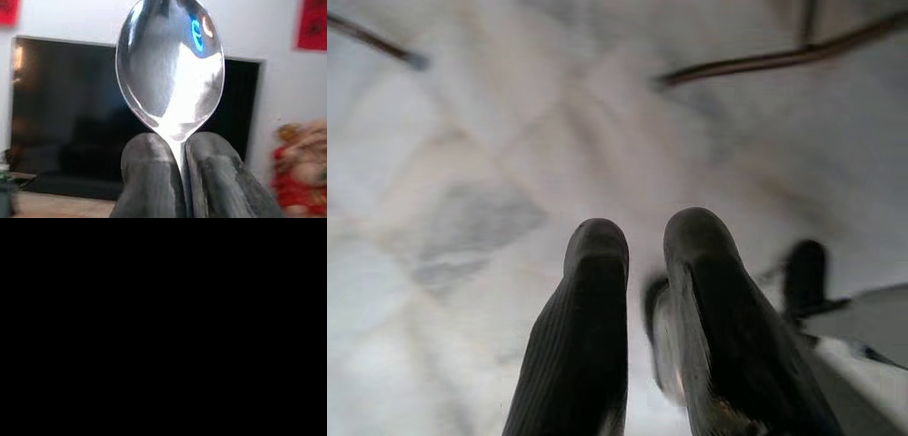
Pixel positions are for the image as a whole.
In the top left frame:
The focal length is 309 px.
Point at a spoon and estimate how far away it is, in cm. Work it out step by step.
Pixel: (172, 66)
Endpoints: (127, 101), (216, 105)
Apparent span = sqrt((216 - 127)^2 + (105 - 101)^2) = 89 px
Real span: about 3.1 cm
Depth = focal length * real span / apparent span = 309 * 3.1 / 89 = 10.8 cm
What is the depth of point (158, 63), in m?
0.110
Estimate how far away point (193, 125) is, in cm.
10.5
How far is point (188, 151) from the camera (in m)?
0.088
